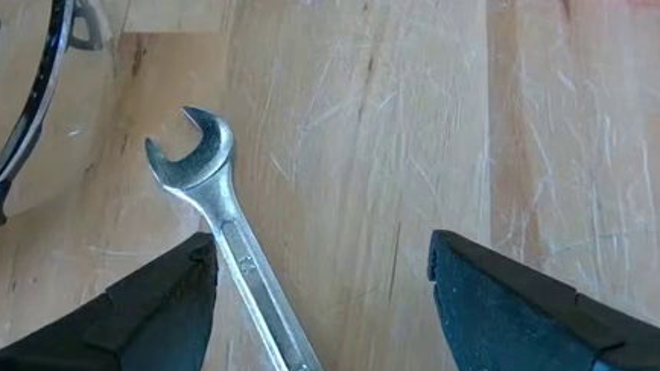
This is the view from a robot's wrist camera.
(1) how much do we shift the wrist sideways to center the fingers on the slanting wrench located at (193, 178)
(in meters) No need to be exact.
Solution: left: 0.04 meters
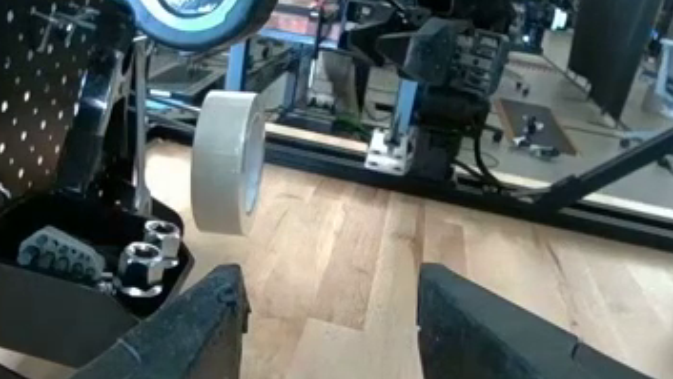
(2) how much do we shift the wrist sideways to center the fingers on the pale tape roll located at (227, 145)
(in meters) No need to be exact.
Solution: left: 0.05 meters
